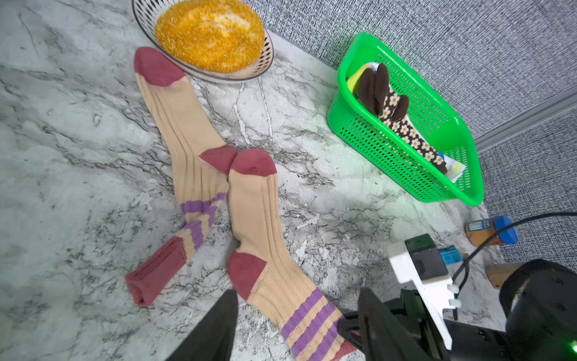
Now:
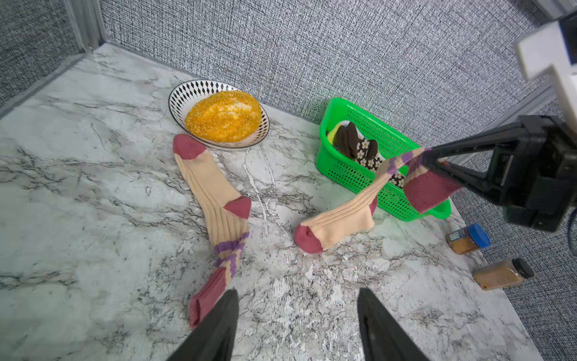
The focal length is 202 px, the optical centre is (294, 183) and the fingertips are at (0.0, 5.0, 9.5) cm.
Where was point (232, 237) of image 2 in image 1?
[204, 197]
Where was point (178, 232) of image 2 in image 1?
[134, 180]
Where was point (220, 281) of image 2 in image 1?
[176, 252]
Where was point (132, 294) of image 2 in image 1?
[58, 254]
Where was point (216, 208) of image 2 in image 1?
[188, 156]
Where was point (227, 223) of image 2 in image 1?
[200, 177]
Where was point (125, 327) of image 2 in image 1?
[43, 296]
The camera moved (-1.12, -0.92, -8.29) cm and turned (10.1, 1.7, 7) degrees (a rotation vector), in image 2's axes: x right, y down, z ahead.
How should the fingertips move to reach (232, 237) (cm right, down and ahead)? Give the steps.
In image 1: (204, 197)
Lens distortion: small
With the camera's turn undone = (204, 197) rotated by (-10.1, -1.7, -7) degrees = (198, 246)
Parallax in x = 198 - 232 = -34 px
Pixels from centre = 198 - 294 = -96 px
Depth = (focal length * move right - pixels from centre * move ahead) / parallax = (202 * (-1.12) - (-96) * (-8.29)) / (-34) = (-226.24 - 795.84) / (-34) = -1022.08 / (-34) = 30.1 cm
Right of the camera ~ -9.3 cm
Down from the camera ~ 7.5 cm
Offset = (right, down, depth) - fingertips = (-9.3, 7.5, 30.1) - (0.0, 5.0, 9.5) = (-9.3, 2.5, 20.6) cm
Would closing now pinch that exact spot? no
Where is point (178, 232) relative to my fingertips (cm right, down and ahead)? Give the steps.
In image 1: (134, 180)
Lens distortion: small
With the camera's turn undone = (134, 180) rotated by (-10.1, -1.7, -7) degrees = (123, 237)
Parallax in x = 123 - 178 = -55 px
Pixels from centre = 123 - 294 = -171 px
Depth = (focal length * move right - pixels from centre * move ahead) / parallax = (202 * (-1.12) - (-171) * (-8.29)) / (-55) = (-226.24 - 1417.59) / (-55) = -1643.83 / (-55) = 29.9 cm
Right of the camera ~ -17.2 cm
Down from the camera ~ 6.8 cm
Offset = (right, down, depth) - fingertips = (-17.2, 6.8, 29.9) - (0.0, 5.0, 9.5) = (-17.2, 1.8, 20.4) cm
Would closing now pinch that exact spot? no
